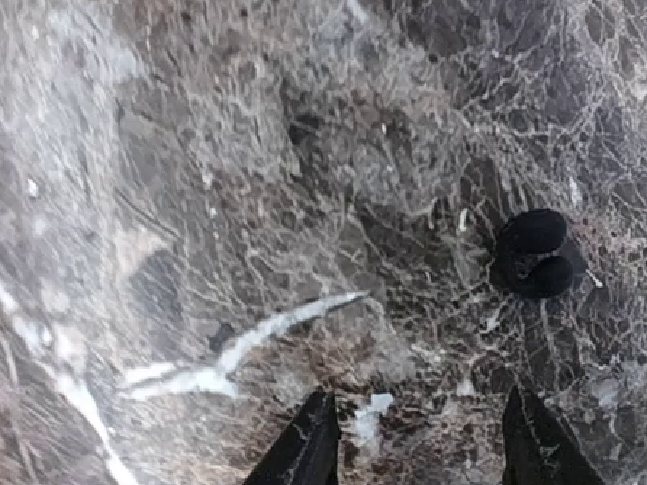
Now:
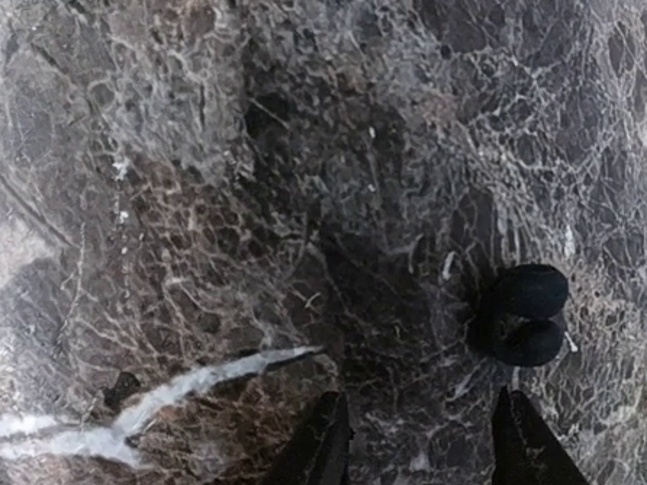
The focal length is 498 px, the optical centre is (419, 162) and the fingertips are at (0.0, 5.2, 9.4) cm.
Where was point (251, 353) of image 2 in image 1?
[314, 300]
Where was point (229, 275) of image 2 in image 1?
[292, 243]
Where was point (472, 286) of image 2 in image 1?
[487, 235]
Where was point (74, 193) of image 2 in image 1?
[177, 202]
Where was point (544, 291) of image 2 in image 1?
[542, 227]
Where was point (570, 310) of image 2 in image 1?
[588, 250]
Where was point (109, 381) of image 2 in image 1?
[212, 330]
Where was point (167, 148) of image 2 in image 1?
[237, 163]
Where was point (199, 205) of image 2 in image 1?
[264, 197]
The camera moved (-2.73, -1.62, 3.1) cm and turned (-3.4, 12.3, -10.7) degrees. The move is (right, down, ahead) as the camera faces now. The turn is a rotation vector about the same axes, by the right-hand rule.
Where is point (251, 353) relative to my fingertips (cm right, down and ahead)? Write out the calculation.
In image 1: (314, 300)
Lens distortion: too large to triangulate
Estimated depth ≈ 8.9 cm
Right of the camera ≈ -3.3 cm
Down from the camera ≈ 3.7 cm
From the fingertips = (right, down, depth) - fingertips = (-3.3, 3.7, 8.9) - (0.0, 5.2, 9.4) = (-3.3, -1.5, -0.5) cm
Between the fingers? maybe
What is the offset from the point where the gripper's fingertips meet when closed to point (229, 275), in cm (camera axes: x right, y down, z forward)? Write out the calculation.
In image 1: (292, 243)
Lens distortion: large, but it mostly cancels out here
Corrected for the turn = (292, 243) rotated by (3.4, -12.3, 10.7) degrees = (160, 181)
Disparity in y = 181 - 275 = -94 px
Pixels from centre = 181 - 162 = 19 px
Depth = (focal length * move down - pixels from centre * move ahead) / disparity = (498 * (-1.62) - 19 * 3.1) / (-94) = (-806.76 - 58.9) / (-94) = -865.66 / (-94) = 9.2 cm
Right of the camera ≈ -3.8 cm
Down from the camera ≈ 2.2 cm
From the fingertips = (right, down, depth) - fingertips = (-3.8, 2.2, 9.2) - (0.0, 5.2, 9.4) = (-3.8, -3.0, -0.2) cm
Between the fingers? no
